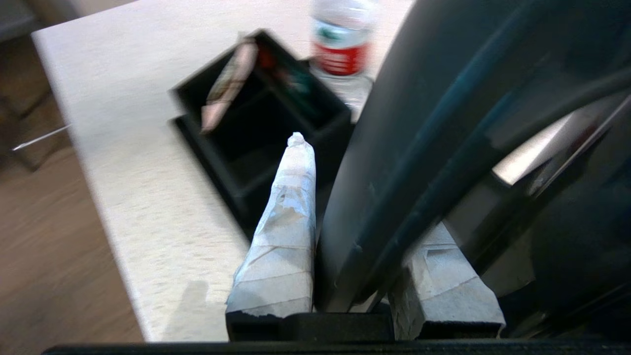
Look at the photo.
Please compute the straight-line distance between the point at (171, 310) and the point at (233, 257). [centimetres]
Roughly 6.6 centimetres in a straight line.
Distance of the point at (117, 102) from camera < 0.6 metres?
yes
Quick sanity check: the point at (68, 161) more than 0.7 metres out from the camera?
yes
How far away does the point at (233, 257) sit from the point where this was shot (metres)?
Roughly 0.293 metres from the viewpoint.
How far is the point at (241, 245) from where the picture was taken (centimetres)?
29.9 centimetres or so.
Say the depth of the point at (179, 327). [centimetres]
Its depth is about 26.0 centimetres.
